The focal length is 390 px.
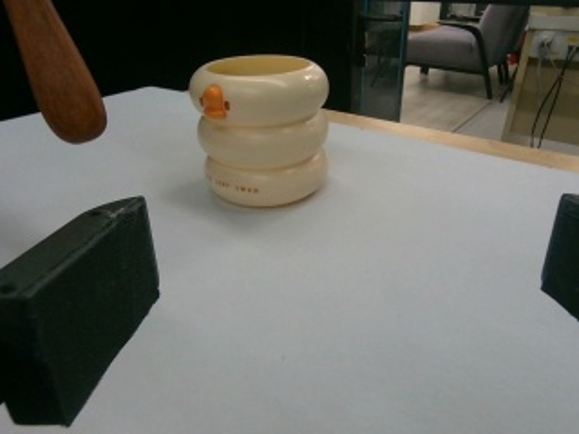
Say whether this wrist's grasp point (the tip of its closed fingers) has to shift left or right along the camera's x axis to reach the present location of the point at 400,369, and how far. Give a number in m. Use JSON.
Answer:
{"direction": "right", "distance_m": 0.034}

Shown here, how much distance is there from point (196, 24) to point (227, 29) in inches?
4.50

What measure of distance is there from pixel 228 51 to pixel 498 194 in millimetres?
1084

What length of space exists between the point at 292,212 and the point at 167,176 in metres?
0.14

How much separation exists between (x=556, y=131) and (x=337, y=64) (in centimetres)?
82.0

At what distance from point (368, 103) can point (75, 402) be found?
5.968 feet

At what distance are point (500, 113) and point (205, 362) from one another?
3083mm

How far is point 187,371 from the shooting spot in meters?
0.19

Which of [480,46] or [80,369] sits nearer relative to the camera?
[80,369]

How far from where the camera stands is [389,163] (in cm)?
37.6

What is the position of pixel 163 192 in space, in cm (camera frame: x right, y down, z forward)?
(-10.6, -2.1, 34.4)

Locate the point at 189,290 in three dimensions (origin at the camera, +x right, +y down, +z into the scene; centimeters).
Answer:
(-5.8, 4.3, 23.6)

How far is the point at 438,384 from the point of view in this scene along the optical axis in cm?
17.1

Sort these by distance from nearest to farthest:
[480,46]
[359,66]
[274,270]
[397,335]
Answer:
[397,335] < [274,270] < [359,66] < [480,46]

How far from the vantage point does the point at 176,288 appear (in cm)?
23.7

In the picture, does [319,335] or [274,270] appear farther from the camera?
[274,270]

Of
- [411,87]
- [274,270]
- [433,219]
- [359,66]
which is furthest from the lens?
[411,87]

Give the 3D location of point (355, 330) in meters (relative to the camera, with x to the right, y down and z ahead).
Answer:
(0.034, 0.059, 0.202)

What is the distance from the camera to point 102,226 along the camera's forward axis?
75mm

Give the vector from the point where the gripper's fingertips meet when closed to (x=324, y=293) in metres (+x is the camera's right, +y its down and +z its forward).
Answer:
(0.003, 0.038, 0.116)

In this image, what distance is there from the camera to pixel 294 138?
284mm

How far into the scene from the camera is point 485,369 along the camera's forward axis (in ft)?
0.57

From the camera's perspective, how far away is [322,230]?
0.929ft

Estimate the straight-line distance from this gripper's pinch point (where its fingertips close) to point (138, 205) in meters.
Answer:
0.06

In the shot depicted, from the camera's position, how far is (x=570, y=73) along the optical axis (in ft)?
3.92

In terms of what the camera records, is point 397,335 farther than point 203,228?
No

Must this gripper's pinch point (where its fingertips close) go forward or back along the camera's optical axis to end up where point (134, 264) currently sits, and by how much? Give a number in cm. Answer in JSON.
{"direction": "back", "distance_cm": 2.7}
